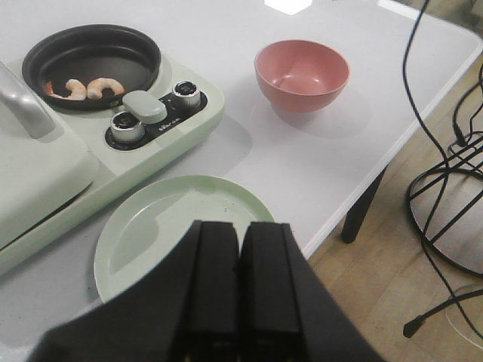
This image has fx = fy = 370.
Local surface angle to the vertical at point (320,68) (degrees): 32
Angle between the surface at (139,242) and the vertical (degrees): 88
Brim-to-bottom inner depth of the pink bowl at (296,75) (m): 0.05
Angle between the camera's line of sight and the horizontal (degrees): 52
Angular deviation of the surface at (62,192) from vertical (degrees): 5
